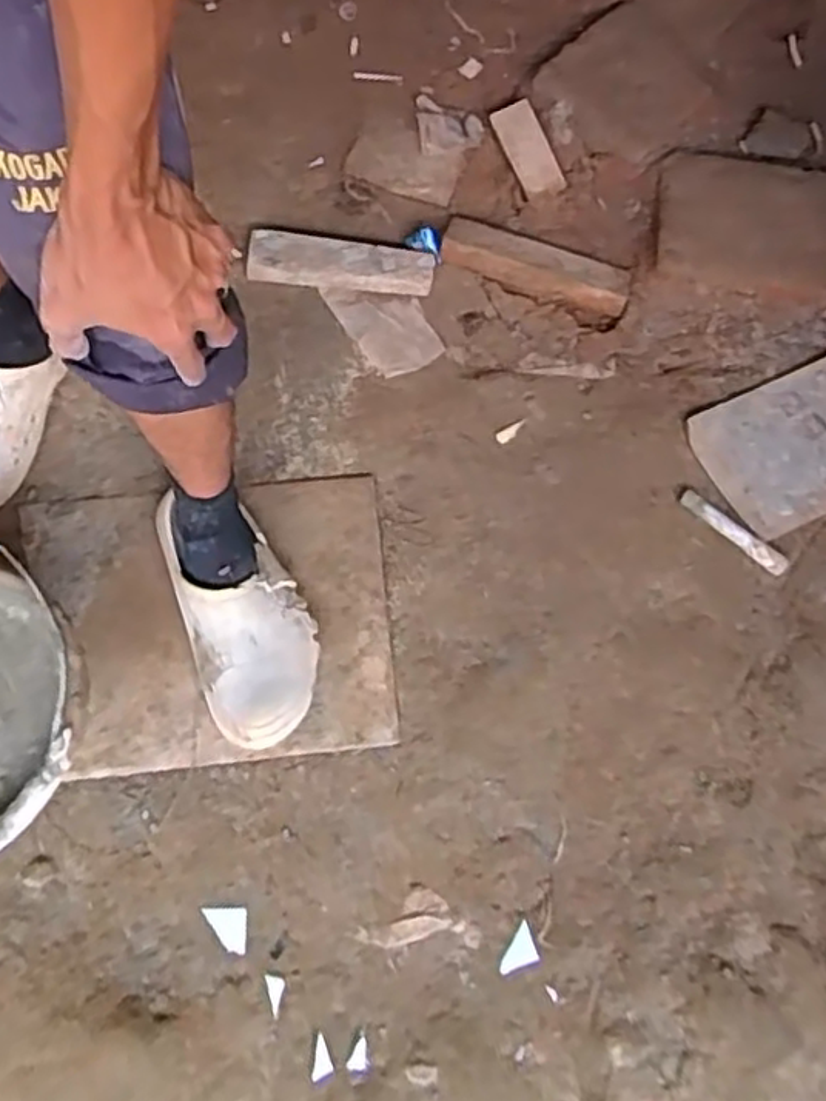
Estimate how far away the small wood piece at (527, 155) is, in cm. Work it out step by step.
Edge pixels: (505, 106), (550, 196)
Physical size ≈ 14.1 cm
Size in pixels = sqrt((550 - 505)^2 + (196 - 106)^2) = 101 px
Focal length ≈ 900 px
Depth = focal length * physical size / size in pixels = 900 * 14.1 / 101 = 125.6 cm
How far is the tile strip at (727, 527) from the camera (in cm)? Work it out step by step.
Edge pixels: (679, 493), (787, 572)
Physical size ≈ 15.5 cm
Size in pixels = sqrt((787 - 679)^2 + (572 - 493)^2) = 134 px
Depth = focal length * physical size / size in pixels = 900 * 15.5 / 134 = 104.1 cm
